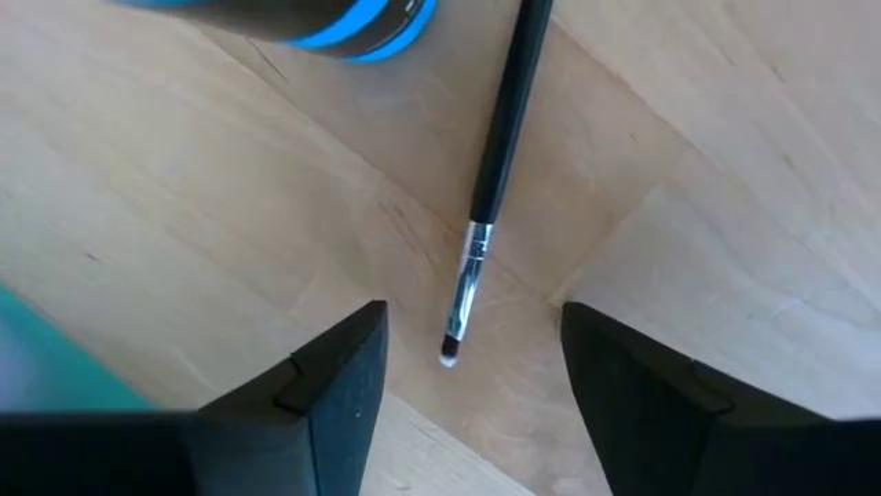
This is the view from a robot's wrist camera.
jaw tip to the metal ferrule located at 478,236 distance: 2.2 cm
